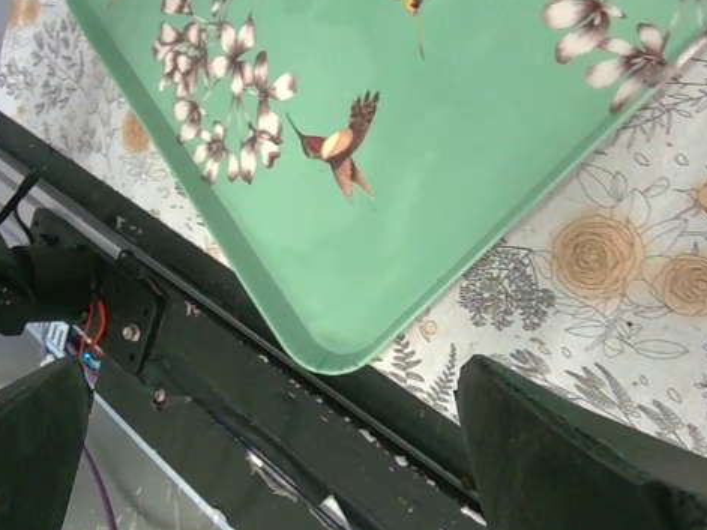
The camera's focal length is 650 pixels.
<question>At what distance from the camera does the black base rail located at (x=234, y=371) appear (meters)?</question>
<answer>0.440</answer>
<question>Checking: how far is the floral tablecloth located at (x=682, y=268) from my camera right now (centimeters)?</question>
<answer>29.6</answer>
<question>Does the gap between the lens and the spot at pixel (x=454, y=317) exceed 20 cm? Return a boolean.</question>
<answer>True</answer>
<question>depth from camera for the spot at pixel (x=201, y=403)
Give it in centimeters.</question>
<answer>45.5</answer>
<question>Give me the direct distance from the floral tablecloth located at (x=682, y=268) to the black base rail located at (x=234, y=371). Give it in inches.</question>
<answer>10.8</answer>
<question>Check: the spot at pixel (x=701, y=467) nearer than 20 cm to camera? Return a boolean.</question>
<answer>True</answer>
